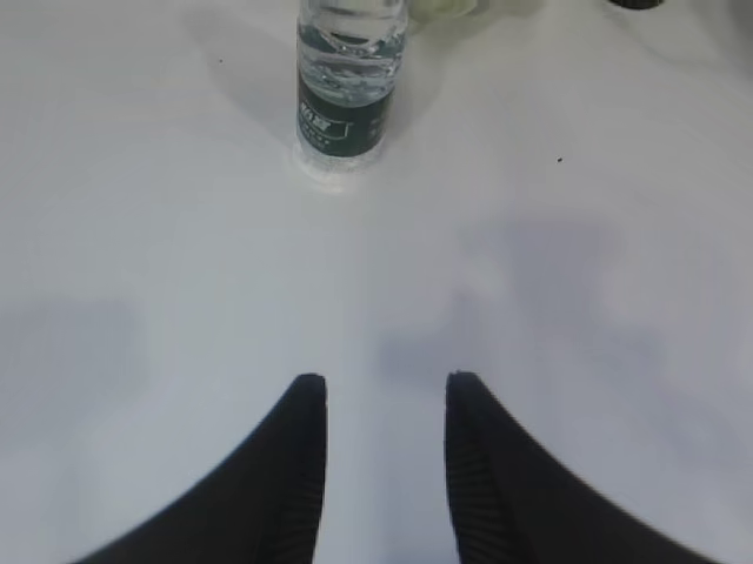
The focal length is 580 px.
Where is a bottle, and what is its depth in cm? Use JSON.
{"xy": [351, 40], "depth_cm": 28.7}
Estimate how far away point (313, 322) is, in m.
0.361
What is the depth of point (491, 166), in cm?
41.9
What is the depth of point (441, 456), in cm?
34.4
